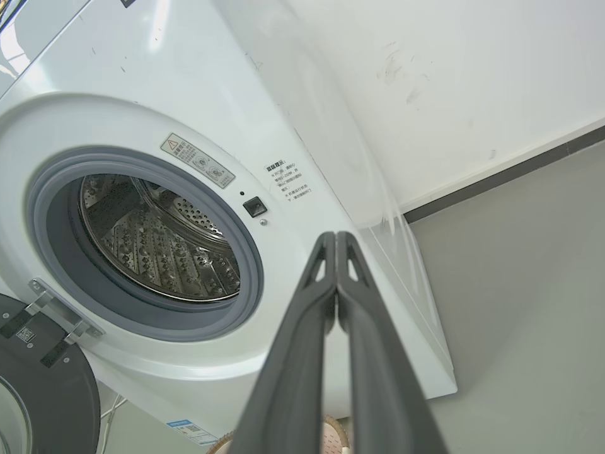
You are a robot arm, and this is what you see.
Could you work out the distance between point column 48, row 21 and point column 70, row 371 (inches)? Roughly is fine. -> 20
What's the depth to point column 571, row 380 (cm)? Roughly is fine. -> 43
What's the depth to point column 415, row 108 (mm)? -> 835
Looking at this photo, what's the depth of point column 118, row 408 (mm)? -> 1135
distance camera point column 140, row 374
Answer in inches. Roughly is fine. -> 23
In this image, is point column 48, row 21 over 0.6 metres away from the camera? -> no
